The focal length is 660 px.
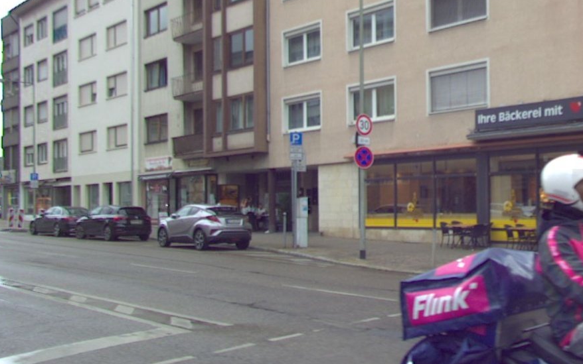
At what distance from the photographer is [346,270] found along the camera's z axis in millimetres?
15843

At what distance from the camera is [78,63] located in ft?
149

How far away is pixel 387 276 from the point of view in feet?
46.6

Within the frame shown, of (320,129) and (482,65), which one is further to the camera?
(320,129)

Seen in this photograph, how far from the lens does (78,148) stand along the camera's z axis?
148 feet

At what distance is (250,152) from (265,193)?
3.67 meters

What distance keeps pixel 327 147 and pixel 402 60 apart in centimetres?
489

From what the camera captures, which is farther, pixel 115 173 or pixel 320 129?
pixel 115 173

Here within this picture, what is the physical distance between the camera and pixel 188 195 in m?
35.8

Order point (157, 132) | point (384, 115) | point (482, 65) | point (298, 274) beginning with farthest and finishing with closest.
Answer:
point (157, 132) > point (384, 115) > point (482, 65) > point (298, 274)

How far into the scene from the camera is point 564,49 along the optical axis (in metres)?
18.4

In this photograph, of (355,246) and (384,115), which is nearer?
(355,246)

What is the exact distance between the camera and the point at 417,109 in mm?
22756

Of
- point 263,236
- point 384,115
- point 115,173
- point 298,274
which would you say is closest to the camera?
point 298,274

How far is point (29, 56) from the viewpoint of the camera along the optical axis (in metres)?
52.7

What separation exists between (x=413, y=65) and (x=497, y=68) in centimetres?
360

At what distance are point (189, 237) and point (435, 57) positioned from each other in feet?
33.5

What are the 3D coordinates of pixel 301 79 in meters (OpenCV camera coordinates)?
(0.45, -4.13, 27.85)

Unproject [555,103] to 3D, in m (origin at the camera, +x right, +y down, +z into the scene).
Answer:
(7.38, -2.15, 17.73)

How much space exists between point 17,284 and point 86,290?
1.63m

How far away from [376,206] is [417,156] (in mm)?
8160

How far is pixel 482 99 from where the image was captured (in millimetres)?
20716

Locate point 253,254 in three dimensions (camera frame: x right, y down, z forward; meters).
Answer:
(-1.14, 2.24, 21.38)
